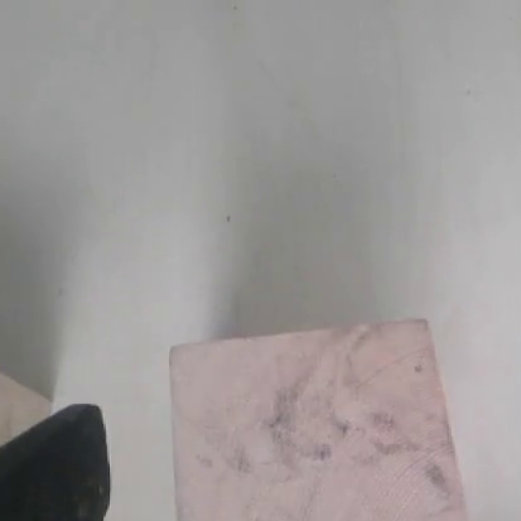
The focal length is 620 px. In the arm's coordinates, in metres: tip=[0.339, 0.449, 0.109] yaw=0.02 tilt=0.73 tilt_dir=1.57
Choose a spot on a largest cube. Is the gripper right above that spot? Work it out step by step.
Largest cube: pixel (321, 461)
Going straight down, the gripper lands at: (339, 468)
Offset right in the picture ≈ -0.006 m
Offset up in the picture ≈ 0.001 m
Picture right, in the arm's axes = (cos(yaw), sin(yaw)) = (cos(0.02), sin(0.02)) = (1.000, 0.020)
Picture up, in the arm's axes = (-sin(yaw), cos(yaw)) = (-0.020, 1.000)
Move = offset right × picture right + offset up × picture up = -0.006 × (1.000, 0.020) + 0.001 × (-0.020, 1.000) = (-0.006, 0.001) m
New position = tip + move = (0.339, 0.449) + (-0.006, 0.001) = (0.333, 0.450) m
Length of the move = √((-0.006)² + 0.001²) = 0.006 m
Lined up (within 0.02 m)? 0.006 < 0.02, so yes
